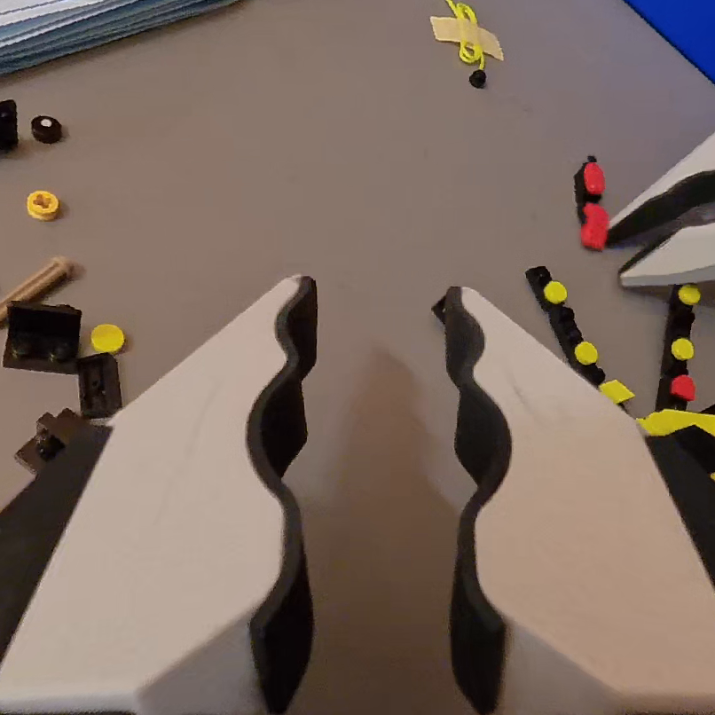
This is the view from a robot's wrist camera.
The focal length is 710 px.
The real-world distance between the surface at x=695, y=523 and the surface at x=119, y=584 is approximately 63 mm.
From where the picture was taken, the surface at x=119, y=584 is about 75 mm away.
The distance between the camera and the surface at x=518, y=229 comes out to 268 mm.
